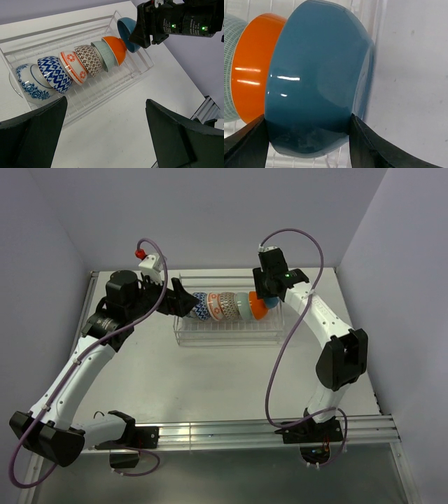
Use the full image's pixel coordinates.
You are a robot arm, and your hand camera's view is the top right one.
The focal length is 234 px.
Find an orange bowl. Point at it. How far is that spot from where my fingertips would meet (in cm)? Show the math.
Where the fingertips would meet: at (308, 120), depth ≈ 14.9 cm
Orange bowl: at (251, 69), depth ≈ 19.1 cm
Ahead = object depth − fingertip depth = 19.1 − 14.9 = 4.2 cm
Right of the fingertips ≈ -4.9 cm
Down from the fingertips ≈ -3.7 cm
Straight-line distance = √(ahead² + right² + down²) = √(4.2² + (-4.9)² + (-3.7)²) = 7.4 cm
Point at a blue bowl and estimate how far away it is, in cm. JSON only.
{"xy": [318, 69], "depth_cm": 12.5}
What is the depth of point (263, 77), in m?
0.19
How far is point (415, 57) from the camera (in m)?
0.35
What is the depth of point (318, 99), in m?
0.13
